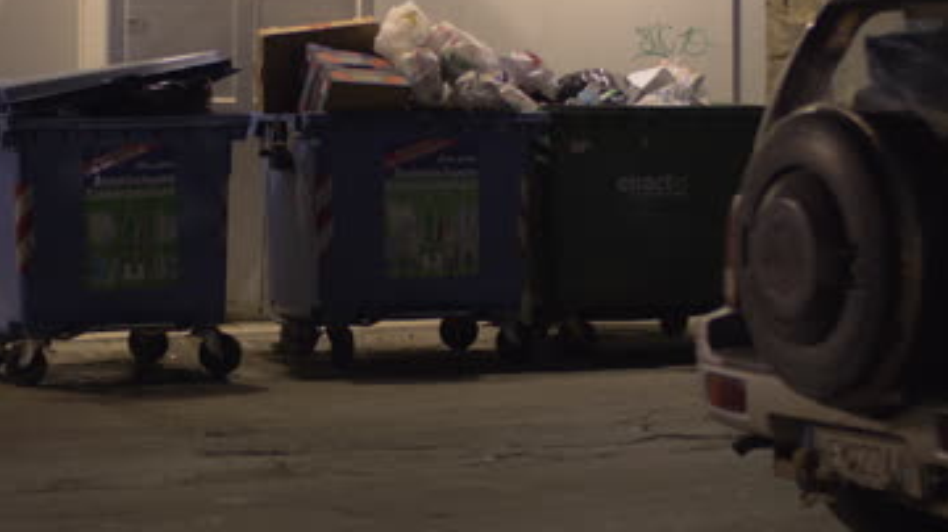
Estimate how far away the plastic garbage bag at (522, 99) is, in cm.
1053.1
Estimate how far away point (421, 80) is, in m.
10.27
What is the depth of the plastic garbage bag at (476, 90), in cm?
1037.5
